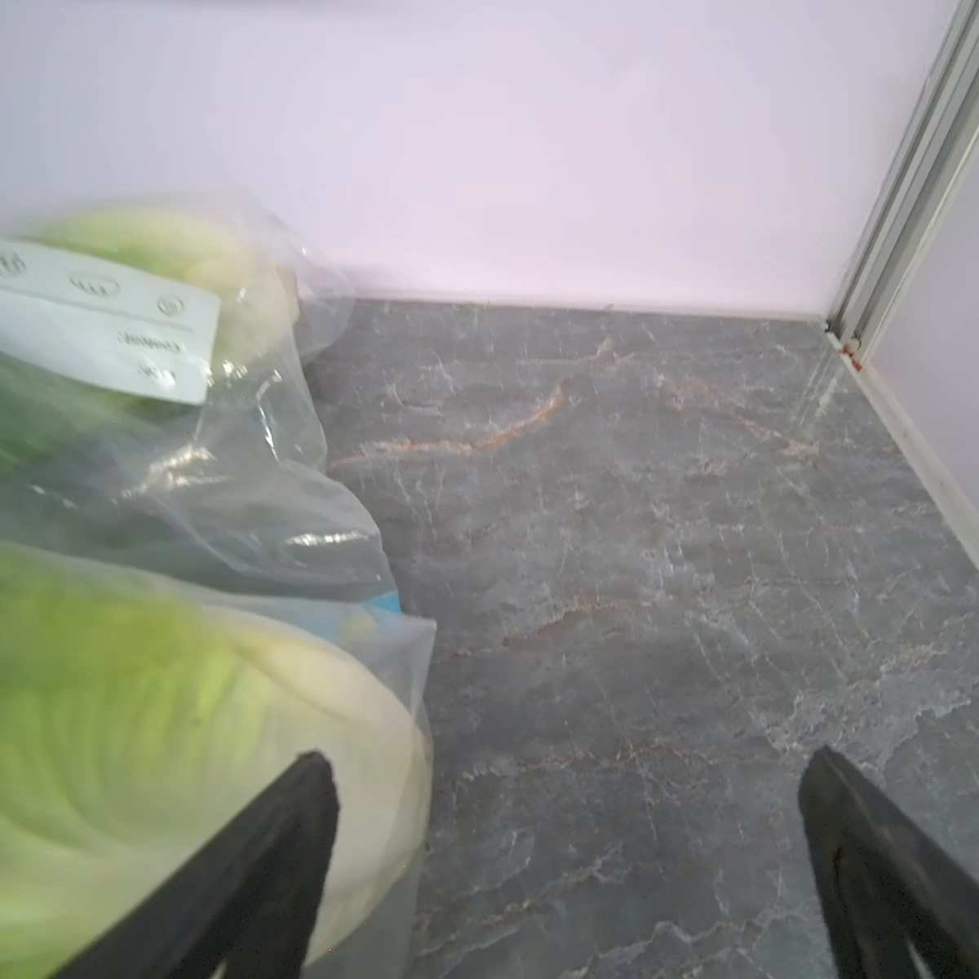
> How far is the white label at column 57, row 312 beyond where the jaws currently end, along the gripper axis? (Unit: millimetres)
For the fingertips to be even with the white label at column 57, row 312, the arm must advance 152 millimetres.
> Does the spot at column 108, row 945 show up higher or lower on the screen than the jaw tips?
The spot at column 108, row 945 is lower in the picture.
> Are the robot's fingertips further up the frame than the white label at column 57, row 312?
No.
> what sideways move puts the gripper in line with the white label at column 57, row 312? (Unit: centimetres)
Relative to the jaws, the side-to-side position of the white label at column 57, row 312 is 19.9 centimetres left.
